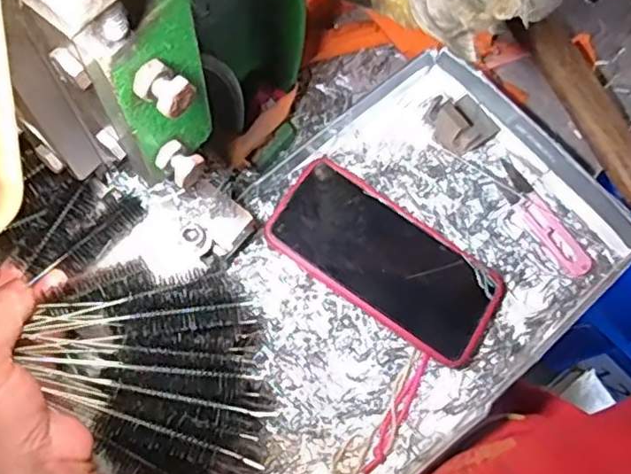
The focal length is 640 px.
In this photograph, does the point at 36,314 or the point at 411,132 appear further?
the point at 411,132

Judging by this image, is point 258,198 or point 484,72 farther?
point 484,72

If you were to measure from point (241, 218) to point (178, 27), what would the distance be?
0.594ft

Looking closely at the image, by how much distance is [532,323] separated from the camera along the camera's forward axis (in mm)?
456

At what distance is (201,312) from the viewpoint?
340 millimetres

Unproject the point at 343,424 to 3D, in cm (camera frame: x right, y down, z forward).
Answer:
(1.9, 12.4, 41.7)

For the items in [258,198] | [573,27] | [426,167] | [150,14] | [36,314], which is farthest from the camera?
[573,27]

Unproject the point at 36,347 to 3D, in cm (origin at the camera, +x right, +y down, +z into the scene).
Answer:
(-13.7, 5.4, 30.6)

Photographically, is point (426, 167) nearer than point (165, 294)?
No

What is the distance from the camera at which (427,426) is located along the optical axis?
424 millimetres

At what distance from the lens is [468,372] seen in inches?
17.33

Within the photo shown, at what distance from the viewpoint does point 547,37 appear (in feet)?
1.649

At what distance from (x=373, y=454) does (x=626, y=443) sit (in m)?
0.162

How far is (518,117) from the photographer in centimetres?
48.2

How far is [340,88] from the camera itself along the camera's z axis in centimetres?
51.0

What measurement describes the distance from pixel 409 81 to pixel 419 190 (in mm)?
94

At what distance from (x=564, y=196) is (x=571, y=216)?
1.6 cm

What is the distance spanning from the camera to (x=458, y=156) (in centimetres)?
48.2

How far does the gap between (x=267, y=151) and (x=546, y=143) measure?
204 millimetres

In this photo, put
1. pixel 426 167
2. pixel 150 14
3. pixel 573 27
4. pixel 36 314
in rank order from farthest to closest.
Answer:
pixel 573 27 → pixel 426 167 → pixel 36 314 → pixel 150 14

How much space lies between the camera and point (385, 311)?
42.4cm

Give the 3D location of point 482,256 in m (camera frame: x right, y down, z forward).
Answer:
(0.121, 0.014, 0.464)

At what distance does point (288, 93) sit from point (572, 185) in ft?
0.717
